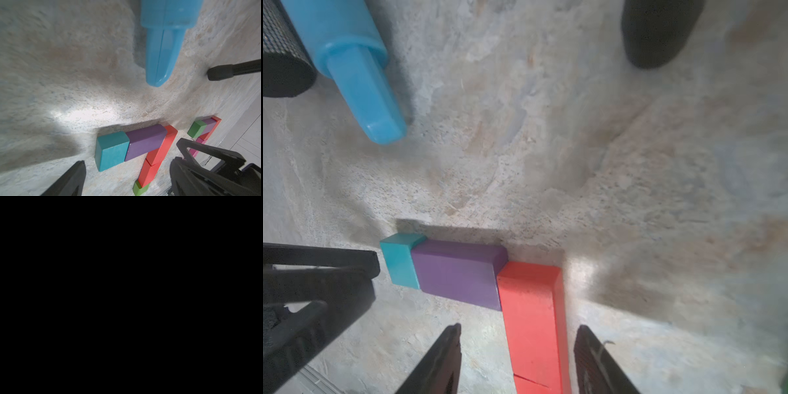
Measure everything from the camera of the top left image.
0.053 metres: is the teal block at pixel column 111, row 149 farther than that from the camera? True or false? true
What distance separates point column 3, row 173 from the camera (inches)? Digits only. 2.8
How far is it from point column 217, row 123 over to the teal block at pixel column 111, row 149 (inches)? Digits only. 11.6
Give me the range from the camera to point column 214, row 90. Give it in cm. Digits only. 20.0
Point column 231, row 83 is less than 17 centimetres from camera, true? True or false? false
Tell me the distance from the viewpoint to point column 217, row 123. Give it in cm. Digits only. 27.2
